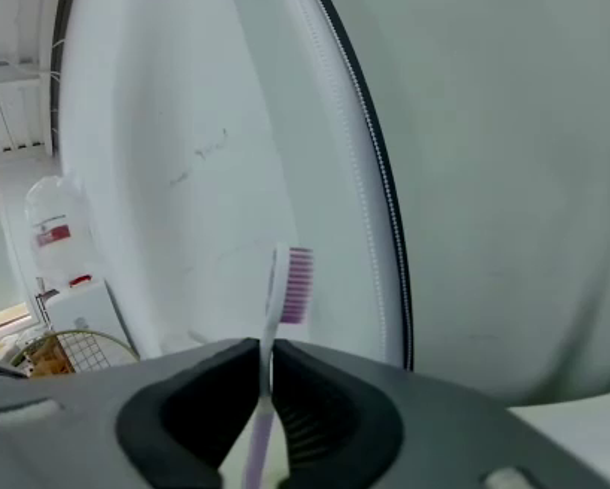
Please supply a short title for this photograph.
Toothbrush Held in a Gripper
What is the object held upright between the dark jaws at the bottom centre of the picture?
It is a toothbrush with a white and light purple handle and purple bristles.
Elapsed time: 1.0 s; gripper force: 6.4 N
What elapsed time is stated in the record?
The stated elapsed time is 1.0 s.
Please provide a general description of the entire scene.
A gripper with dark jaws holds a toothbrush upright in the foreground. Behind it is a large, pale curved surface with a few dark marks and a black edge, beside a plain greyish-green area. At the left are a clear container with a red label and a round-rimmed object with a grid pattern.
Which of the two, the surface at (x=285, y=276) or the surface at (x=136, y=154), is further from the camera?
the surface at (x=136, y=154)
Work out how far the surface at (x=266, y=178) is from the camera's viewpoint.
roughly 134 mm
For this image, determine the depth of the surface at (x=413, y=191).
roughly 209 mm
